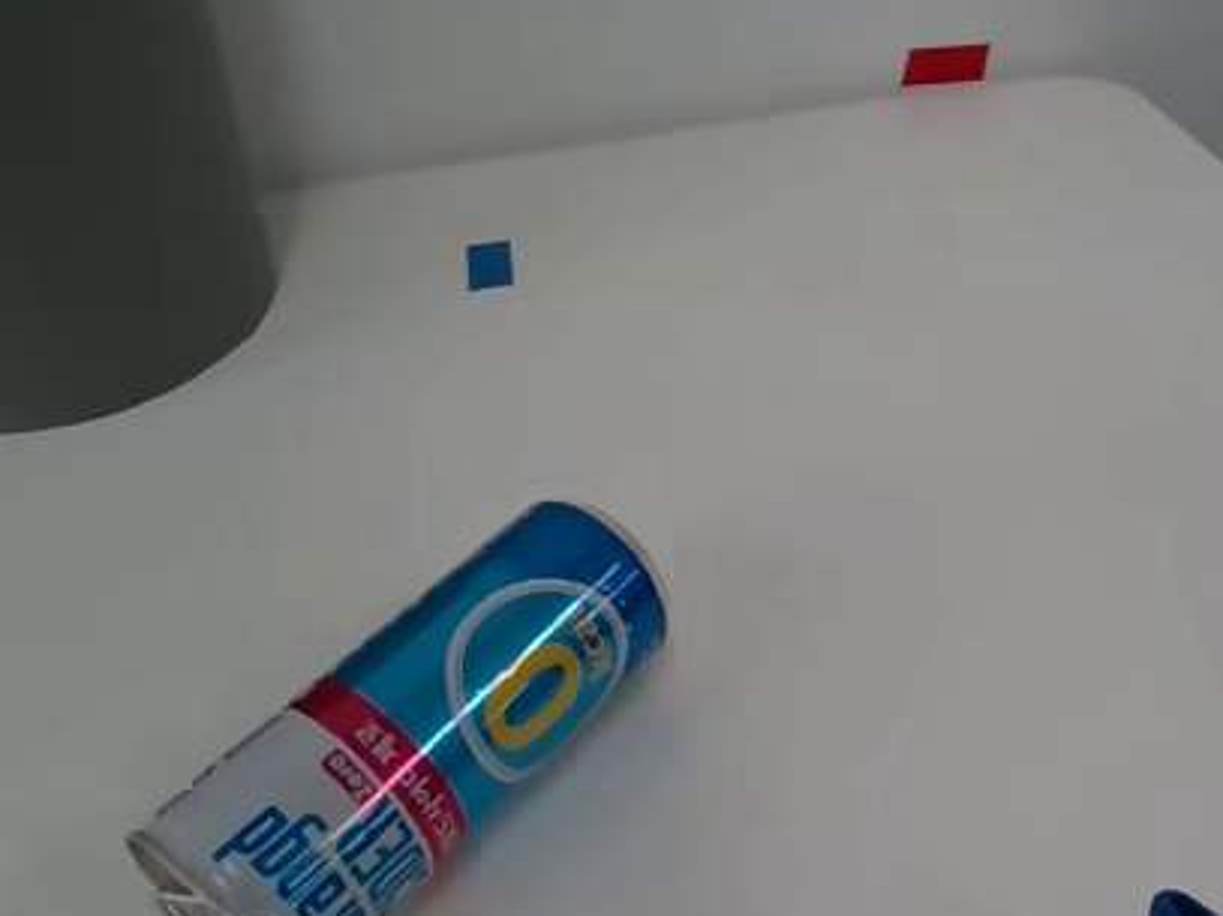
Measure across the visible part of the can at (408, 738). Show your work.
True size ≈ 5.0 cm
Endpoints: (343, 661), (482, 827)
Apparent size = √((482 - 343)² + (827 - 661)²) = 217 px
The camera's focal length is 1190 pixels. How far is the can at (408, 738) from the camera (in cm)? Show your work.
Distance = focal length · true size / apparent size = 1190 · 5.0 / 217 = 27.4 cm
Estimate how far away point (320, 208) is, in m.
0.543
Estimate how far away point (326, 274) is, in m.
0.500
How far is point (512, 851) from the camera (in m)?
0.296
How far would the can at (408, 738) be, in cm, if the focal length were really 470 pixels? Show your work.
Distance = focal length · true size / apparent size = 470 · 5.0 / 217 = 10.8 cm
